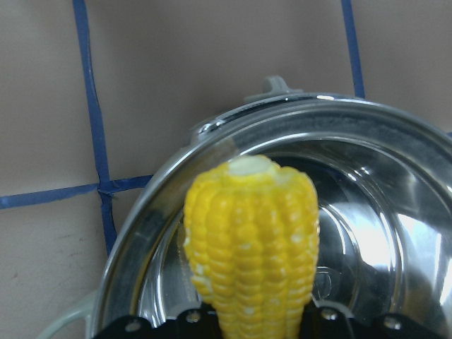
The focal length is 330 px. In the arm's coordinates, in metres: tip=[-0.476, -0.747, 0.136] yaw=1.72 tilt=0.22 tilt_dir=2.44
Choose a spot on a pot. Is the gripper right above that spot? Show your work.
Pot: pixel (395, 205)
Where the gripper would land: (253, 288)
Offset right in the image ≈ 0.120 m
Offset up in the image ≈ 0.032 m
Image right, in the arm's axes = (cos(yaw), sin(yaw)) = (cos(1.72), sin(1.72)) = (-0.149, 0.989)
Image up, in the arm's axes = (-sin(yaw), cos(yaw)) = (-0.989, -0.149)
Move = offset right × image right + offset up × image up = 0.120 × (-0.149, 0.989) + 0.032 × (-0.989, -0.149) = (-0.050, 0.114) m
Goal = tip + move = (-0.476, -0.747) + (-0.050, 0.114) = (-0.526, -0.633) m
Length of the move = √((-0.050)² + 0.114²) = 0.124 m
Lined up (within 0.02 m)? 0.124 ≥ 0.02, so no
